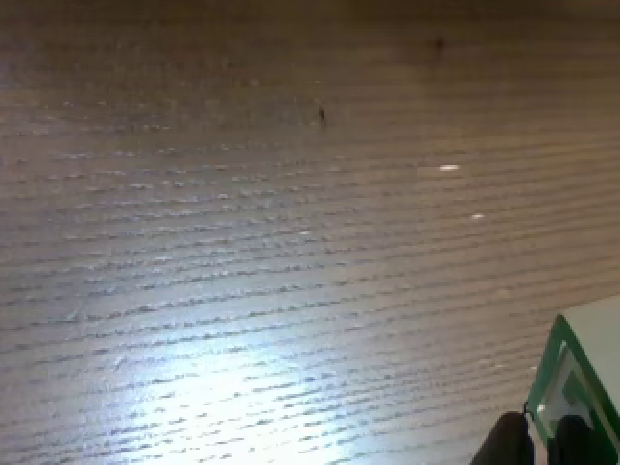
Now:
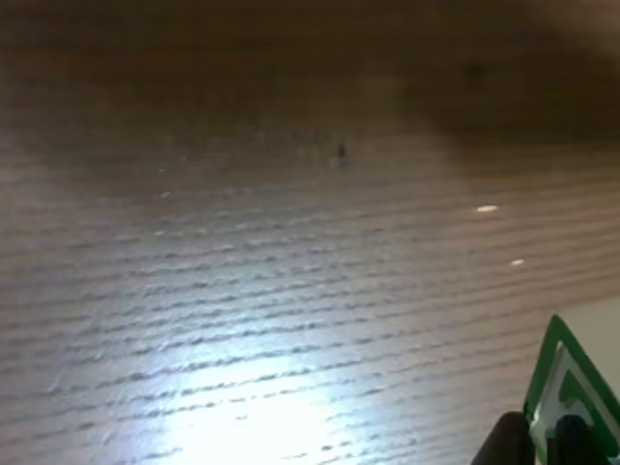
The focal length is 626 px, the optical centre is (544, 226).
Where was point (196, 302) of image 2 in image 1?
[195, 244]
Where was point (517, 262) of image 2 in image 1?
[477, 216]
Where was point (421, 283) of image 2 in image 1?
[392, 232]
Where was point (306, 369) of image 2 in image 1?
[291, 307]
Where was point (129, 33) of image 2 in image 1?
[139, 9]
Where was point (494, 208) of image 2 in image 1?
[455, 167]
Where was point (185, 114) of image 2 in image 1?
[186, 79]
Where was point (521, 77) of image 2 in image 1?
[477, 53]
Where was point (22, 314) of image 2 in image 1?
[46, 250]
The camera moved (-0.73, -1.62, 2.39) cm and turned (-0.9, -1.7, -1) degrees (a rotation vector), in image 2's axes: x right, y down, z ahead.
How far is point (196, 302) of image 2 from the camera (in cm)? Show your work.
Same point in image 1: (195, 244)
Lens distortion: small
Without the rotation = (195, 244) rotated by (0.9, 1.7, 1) degrees = (219, 228)
Disparity in y = 228 - 302 = -74 px
Pixels from centre = 228 - 226 = 2 px
Depth = (focal length * move down - pixels from centre * move ahead) / disparity = (626 * (-1.62) - 2 * 2.39) / (-74) = (-1014.12 - 4.78) / (-74) = -1018.9 / (-74) = 13.8 cm
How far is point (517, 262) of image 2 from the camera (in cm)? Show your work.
Same point in image 1: (477, 216)
Lens distortion: small
Without the rotation = (477, 216) rotated by (0.9, 1.7, 1) degrees = (496, 205)
Disparity in y = 205 - 262 = -57 px
Pixels from centre = 205 - 226 = -21 px
Depth = (focal length * move down - pixels from centre * move ahead) / disparity = (626 * (-1.62) - (-21) * 2.39) / (-57) = (-1014.12 - (-50.19)) / (-57) = -963.93 / (-57) = 16.9 cm
